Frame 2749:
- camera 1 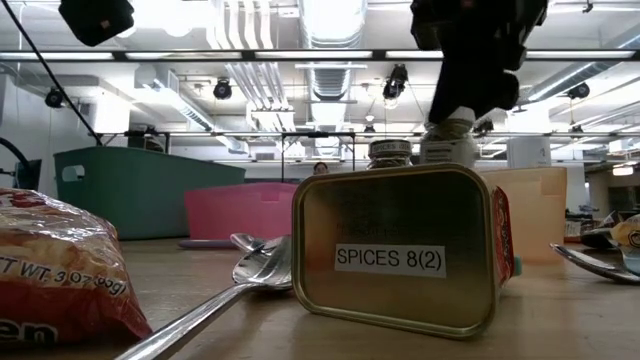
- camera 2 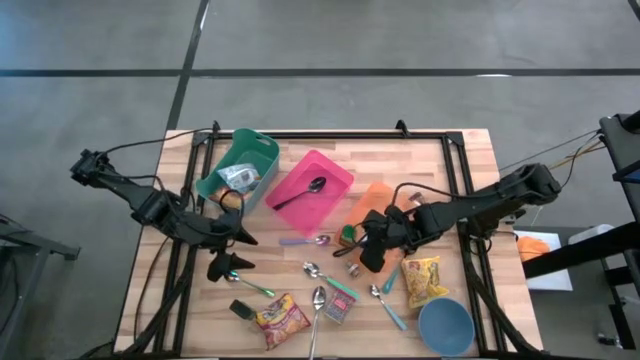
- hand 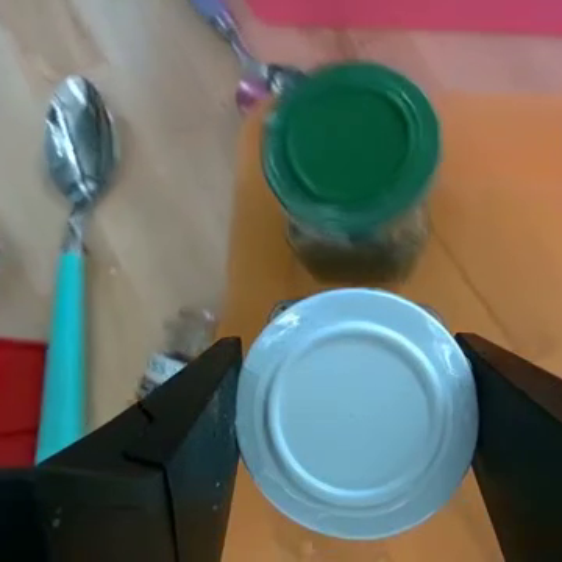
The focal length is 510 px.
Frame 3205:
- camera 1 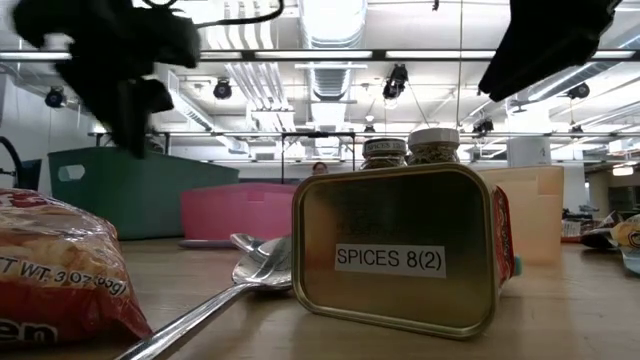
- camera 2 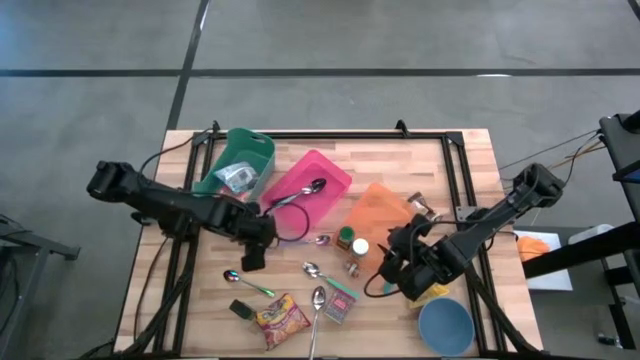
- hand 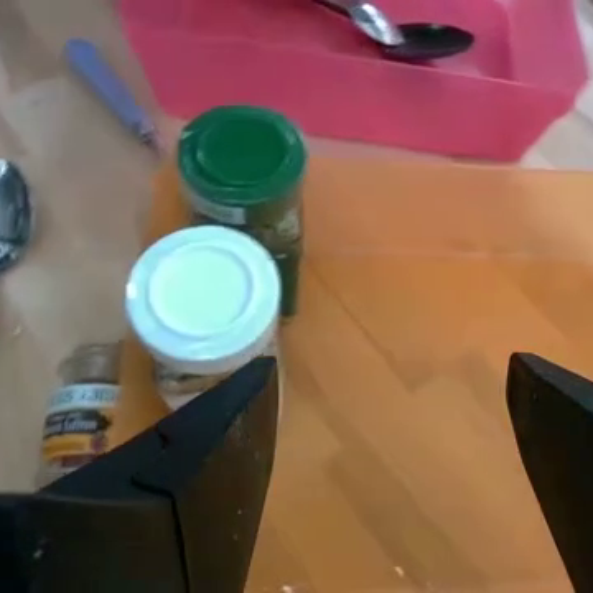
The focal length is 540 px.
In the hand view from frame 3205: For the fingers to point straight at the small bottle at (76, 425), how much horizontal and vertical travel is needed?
You point straight at the small bottle at (76, 425) after moving 4.5 inches to the left and 2.4 inches down.
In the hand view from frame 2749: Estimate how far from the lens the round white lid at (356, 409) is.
The round white lid at (356, 409) has a depth from the camera of 3.6 inches.
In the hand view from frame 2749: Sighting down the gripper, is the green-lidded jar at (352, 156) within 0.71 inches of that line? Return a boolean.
False
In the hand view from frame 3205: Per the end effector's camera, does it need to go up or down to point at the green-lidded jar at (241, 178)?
For the jaws to point directly at the green-lidded jar at (241, 178), the camera frame direction is up.
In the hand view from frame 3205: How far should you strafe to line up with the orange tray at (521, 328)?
The arm's lateral step to align the jaws with the orange tray at (521, 328) is 3.1 inches to the right.
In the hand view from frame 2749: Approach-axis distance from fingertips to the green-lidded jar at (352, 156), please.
The axial distance from the jaws to the green-lidded jar at (352, 156) is 1.1 inches.
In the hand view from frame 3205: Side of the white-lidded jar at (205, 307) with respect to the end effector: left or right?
With the gripper as reference, the white-lidded jar at (205, 307) sits to the left.
